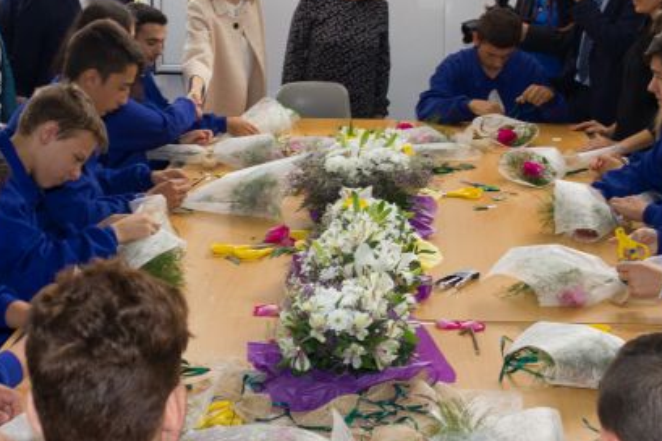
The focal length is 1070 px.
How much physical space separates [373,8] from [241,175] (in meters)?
2.20

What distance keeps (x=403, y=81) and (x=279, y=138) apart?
280 centimetres

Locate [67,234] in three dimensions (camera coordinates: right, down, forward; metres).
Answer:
(-0.77, 0.04, 3.14)

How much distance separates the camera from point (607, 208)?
128 inches

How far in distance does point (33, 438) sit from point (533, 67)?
3.55m

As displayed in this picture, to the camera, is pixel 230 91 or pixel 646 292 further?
pixel 230 91

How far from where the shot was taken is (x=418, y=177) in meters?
3.33

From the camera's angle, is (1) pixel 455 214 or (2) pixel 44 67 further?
(2) pixel 44 67

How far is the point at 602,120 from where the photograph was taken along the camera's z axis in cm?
475

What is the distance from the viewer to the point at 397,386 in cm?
217

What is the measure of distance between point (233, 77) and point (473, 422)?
11.7ft

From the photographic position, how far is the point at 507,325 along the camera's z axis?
2.56 meters

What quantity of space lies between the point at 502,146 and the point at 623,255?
57.5 inches

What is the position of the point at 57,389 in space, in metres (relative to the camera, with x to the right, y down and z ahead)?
(-0.33, 0.21, 1.32)

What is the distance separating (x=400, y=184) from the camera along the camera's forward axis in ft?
10.8

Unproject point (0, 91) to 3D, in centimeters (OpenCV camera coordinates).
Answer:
(-136, -53, 439)

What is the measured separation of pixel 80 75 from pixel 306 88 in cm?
191

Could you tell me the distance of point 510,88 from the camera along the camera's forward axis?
498 centimetres

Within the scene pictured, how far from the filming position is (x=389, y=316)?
2133 millimetres

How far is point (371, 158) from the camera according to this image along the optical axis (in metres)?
3.26

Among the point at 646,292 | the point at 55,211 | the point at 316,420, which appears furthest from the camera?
the point at 55,211

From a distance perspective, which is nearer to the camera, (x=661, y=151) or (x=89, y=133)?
(x=89, y=133)

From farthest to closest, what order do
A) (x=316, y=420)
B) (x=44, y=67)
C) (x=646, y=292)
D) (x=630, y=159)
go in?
(x=44, y=67)
(x=630, y=159)
(x=646, y=292)
(x=316, y=420)
